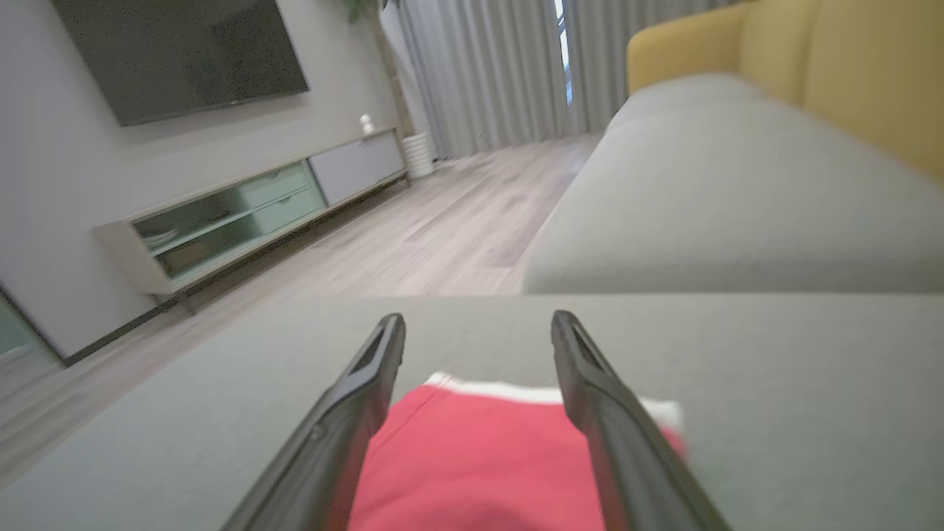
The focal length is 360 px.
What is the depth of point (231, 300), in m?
1.758
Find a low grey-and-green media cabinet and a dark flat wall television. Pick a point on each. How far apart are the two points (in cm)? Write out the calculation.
Low grey-and-green media cabinet: at (243, 214), depth ≈ 191.2 cm
Dark flat wall television: at (185, 52), depth ≈ 179.5 cm
Gap in the image plane ≈ 86.1 cm
Depth gap = 191.2 - 179.5 = 11.7 cm
Total distance = sqrt(gap in the image plane^2 + depth gap^2) = sqrt(86.1^2 + 11.7^2) = 86.9 cm
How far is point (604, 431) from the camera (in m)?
0.071
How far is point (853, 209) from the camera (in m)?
0.411
